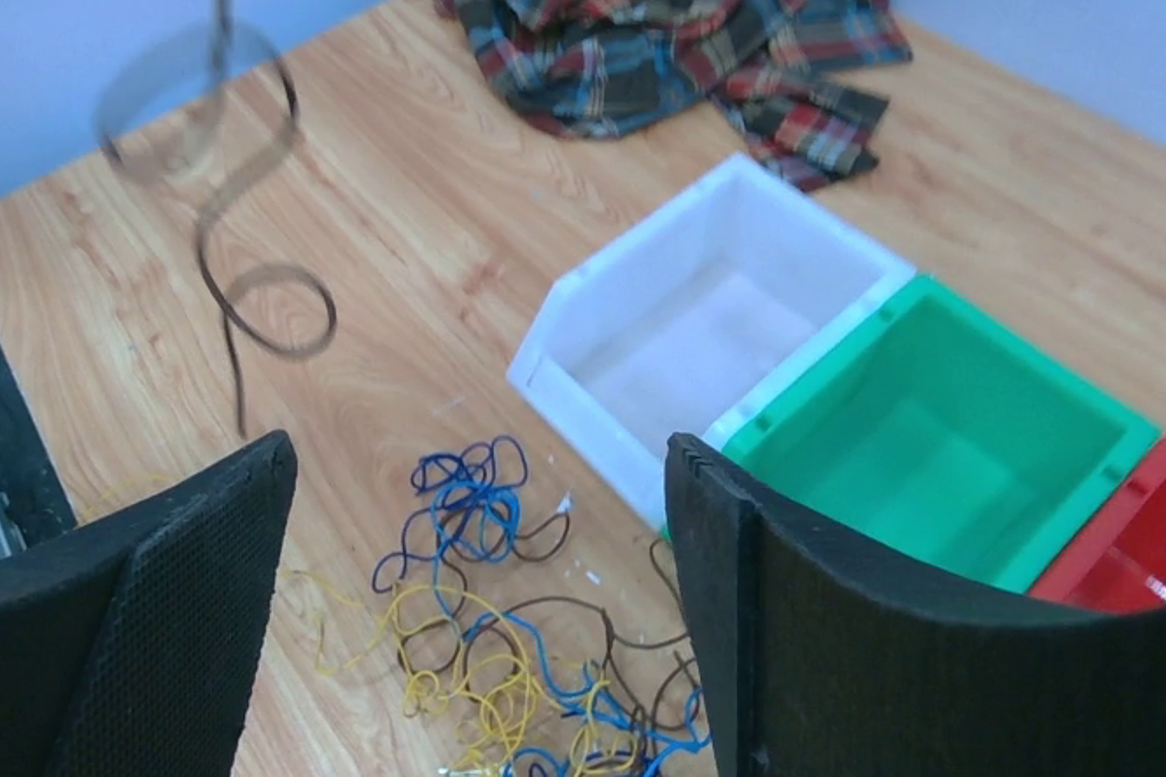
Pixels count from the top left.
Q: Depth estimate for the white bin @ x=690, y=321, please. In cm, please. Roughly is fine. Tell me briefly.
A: The depth of the white bin @ x=690, y=321 is 47 centimeters.
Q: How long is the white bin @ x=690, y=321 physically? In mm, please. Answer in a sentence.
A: The overall length of the white bin @ x=690, y=321 works out to 186 millimeters.
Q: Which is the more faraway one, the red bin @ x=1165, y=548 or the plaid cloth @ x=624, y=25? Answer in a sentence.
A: Between the red bin @ x=1165, y=548 and the plaid cloth @ x=624, y=25, the one lying at greater depth is the plaid cloth.
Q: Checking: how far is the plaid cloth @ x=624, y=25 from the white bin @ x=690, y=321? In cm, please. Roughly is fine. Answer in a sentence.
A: The estimated distance from the white bin @ x=690, y=321 to the plaid cloth @ x=624, y=25 is 27 centimeters.
